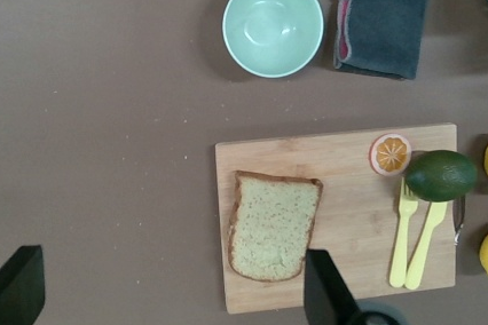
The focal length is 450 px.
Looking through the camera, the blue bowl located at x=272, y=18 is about 558 millimeters away.
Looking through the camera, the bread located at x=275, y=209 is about 570 millimeters away.
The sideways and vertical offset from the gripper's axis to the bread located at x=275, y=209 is 102 millimeters right and 131 millimeters down.
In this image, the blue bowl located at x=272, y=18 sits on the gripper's right.
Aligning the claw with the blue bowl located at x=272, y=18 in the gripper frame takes 95 millimeters right and 113 millimeters up.
